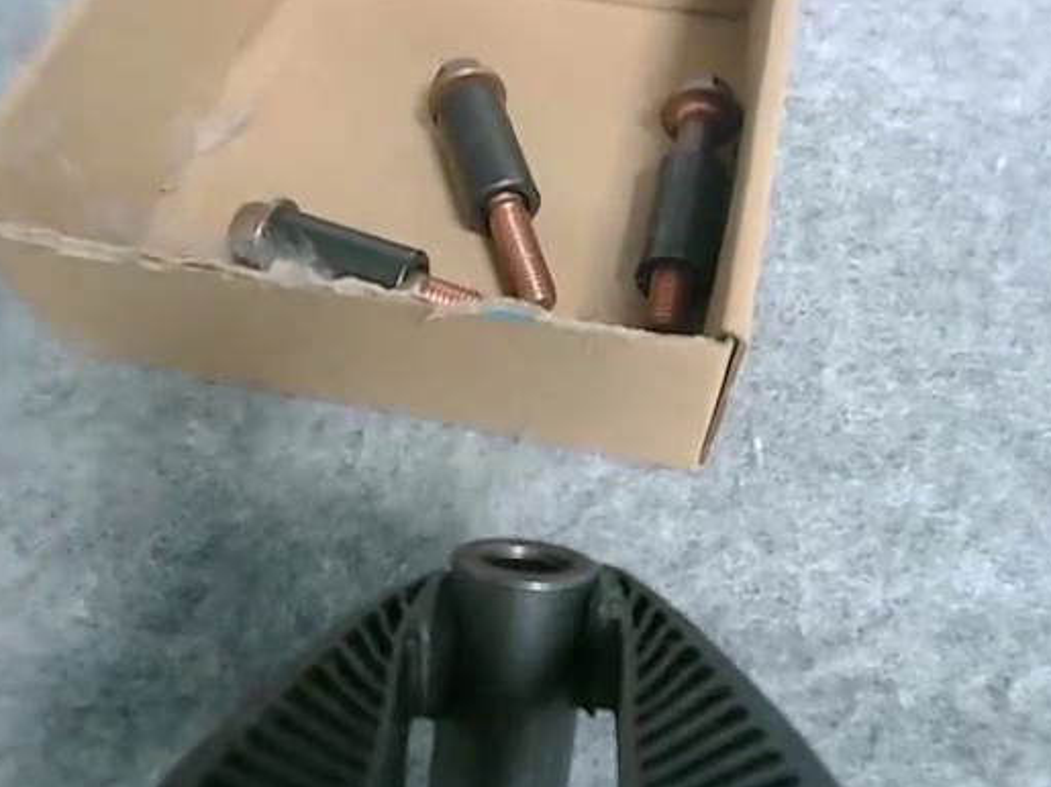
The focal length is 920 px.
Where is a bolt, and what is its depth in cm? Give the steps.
Pixel: (466, 94)
Endpoints: (462, 196), (532, 173)
Size in pixels = sqrt((532 - 462)**2 + (196 - 173)**2) = 74 px
Real size ~ 1.8 cm
Depth = focal length * real size / size in pixels = 920 * 1.8 / 74 = 22.4 cm
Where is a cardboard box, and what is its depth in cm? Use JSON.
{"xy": [229, 68], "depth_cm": 24.4}
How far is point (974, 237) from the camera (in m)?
0.235
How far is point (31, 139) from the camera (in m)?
0.183
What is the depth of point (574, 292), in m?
0.224
